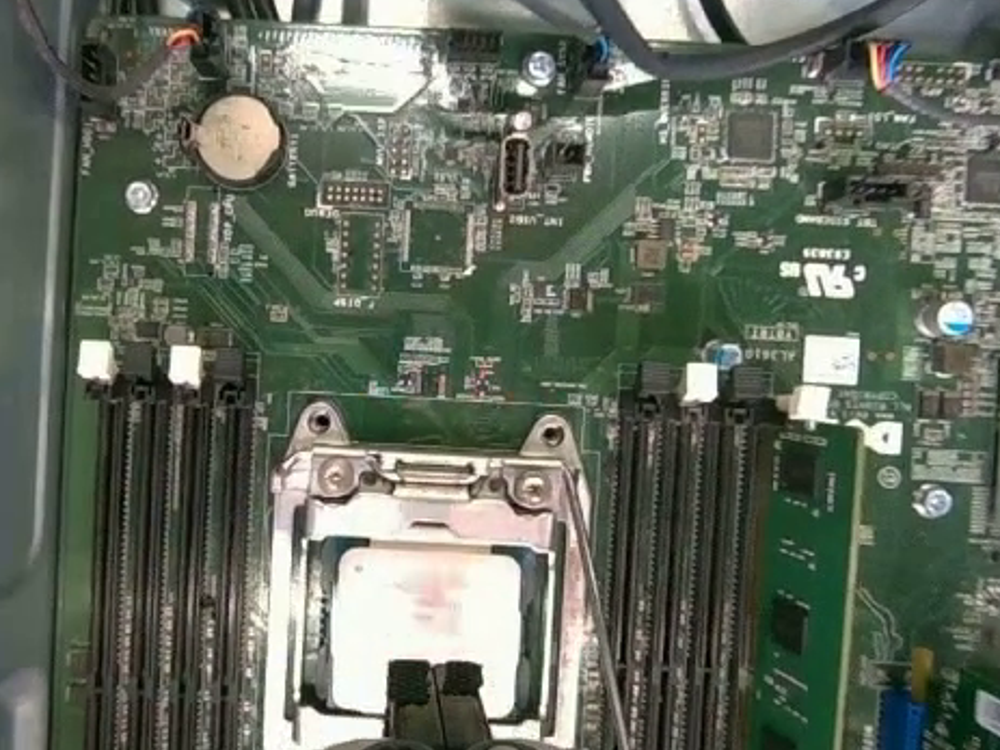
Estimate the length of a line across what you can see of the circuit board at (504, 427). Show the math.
Physical span ≈ 22.4 cm
Edge pixels: (68, 427), (996, 427)
Span in the image = 996 - 68 = 928 px
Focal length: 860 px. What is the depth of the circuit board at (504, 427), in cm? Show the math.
Distance = focal length × physical span / span in the image = 860 × 22.4 / 928 = 20.8 cm
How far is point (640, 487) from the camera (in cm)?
20.3
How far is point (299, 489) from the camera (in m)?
0.205
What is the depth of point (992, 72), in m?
0.203
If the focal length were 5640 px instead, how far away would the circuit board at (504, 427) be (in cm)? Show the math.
Distance = focal length × physical span / span in the image = 5640 × 22.4 / 928 = 136.1 cm
